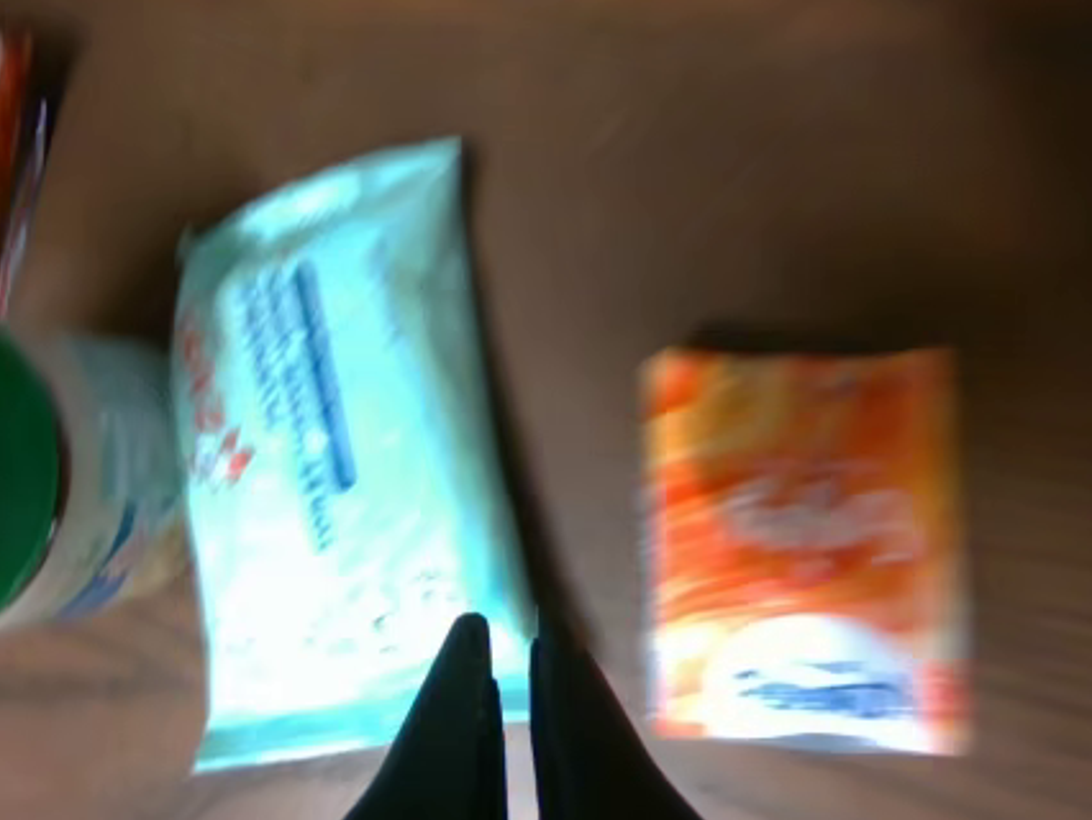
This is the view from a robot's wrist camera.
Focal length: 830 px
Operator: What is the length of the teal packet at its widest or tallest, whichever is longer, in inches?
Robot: The estimate for the length of the teal packet is 5.0 inches.
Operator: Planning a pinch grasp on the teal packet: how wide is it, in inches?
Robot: The teal packet has a width of 2.6 inches.
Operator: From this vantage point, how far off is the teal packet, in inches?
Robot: The z-distance from the camera to the teal packet is 6.8 inches.
